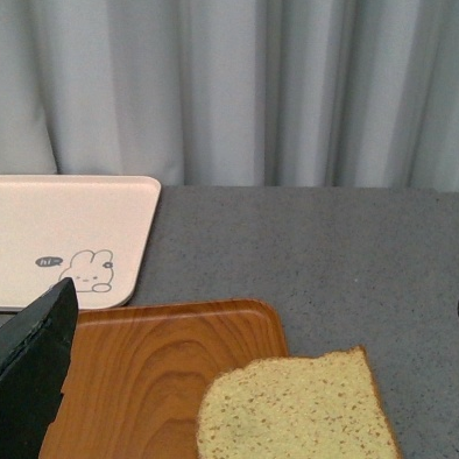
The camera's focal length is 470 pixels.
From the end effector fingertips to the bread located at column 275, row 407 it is 0.297 meters.
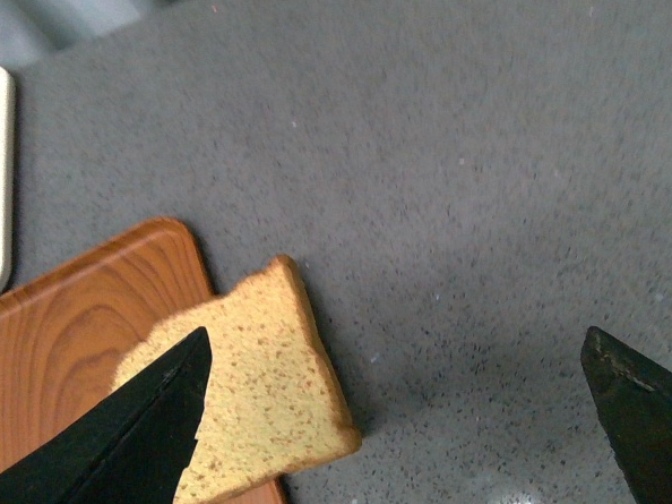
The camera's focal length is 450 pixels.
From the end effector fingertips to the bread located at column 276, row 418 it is 0.162 meters.
